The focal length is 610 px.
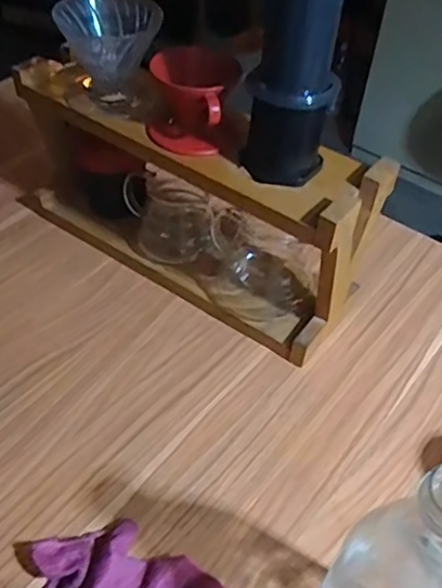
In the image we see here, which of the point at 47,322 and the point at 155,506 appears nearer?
the point at 155,506

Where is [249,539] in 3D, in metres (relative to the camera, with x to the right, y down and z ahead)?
(0.027, 0.230, 0.560)

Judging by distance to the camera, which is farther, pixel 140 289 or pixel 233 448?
pixel 140 289

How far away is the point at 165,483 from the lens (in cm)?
59.5

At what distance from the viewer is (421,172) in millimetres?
2649

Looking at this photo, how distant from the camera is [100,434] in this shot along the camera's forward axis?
2.060ft

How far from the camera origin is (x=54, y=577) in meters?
0.503

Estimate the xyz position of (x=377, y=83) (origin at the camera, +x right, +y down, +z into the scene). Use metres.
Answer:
(0.647, -0.867, 2.609)

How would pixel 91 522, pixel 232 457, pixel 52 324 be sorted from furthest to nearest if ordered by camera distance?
1. pixel 52 324
2. pixel 232 457
3. pixel 91 522

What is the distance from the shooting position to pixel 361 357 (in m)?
0.726

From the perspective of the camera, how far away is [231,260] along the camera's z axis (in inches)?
30.27

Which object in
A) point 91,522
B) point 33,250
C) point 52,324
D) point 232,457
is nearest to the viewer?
point 91,522

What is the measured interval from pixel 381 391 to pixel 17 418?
1.322 ft

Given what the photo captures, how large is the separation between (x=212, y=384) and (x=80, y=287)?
22.8 centimetres

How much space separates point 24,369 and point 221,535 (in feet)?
0.956

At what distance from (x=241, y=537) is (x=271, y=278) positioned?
0.980ft

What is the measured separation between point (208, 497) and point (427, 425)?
0.838 feet

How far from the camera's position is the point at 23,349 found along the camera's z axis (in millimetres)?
707

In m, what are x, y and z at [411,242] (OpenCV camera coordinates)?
(0.272, -0.073, 0.888)

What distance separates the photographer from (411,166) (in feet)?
8.725

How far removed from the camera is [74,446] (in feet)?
2.022

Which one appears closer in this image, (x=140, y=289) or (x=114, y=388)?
(x=114, y=388)

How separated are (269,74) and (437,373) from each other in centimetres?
38.9
